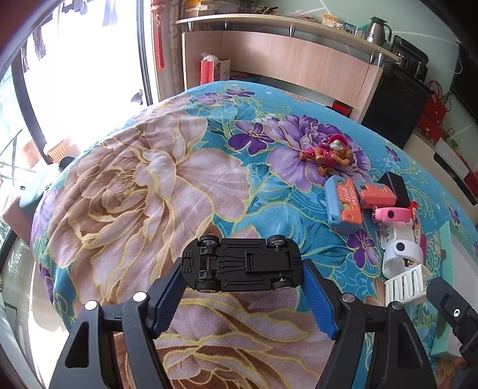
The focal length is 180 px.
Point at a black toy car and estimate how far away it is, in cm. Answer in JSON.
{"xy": [214, 265], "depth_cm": 10.4}
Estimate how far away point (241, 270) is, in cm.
10.2
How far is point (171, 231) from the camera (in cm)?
15.8
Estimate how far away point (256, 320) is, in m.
0.120
